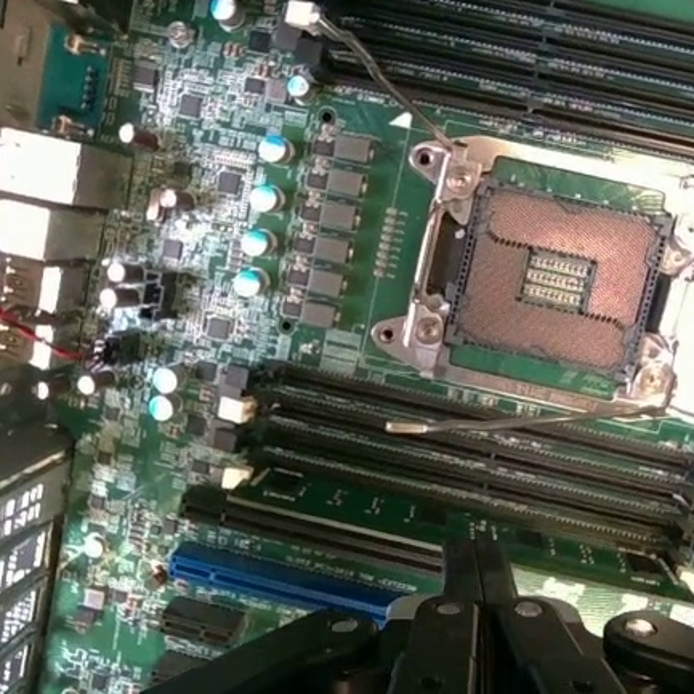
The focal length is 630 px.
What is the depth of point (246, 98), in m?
0.197
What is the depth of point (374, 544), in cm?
19.8
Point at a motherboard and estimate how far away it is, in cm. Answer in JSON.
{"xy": [662, 236], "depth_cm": 18.9}
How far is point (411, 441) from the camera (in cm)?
20.2
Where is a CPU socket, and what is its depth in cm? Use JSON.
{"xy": [587, 289], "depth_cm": 19.5}
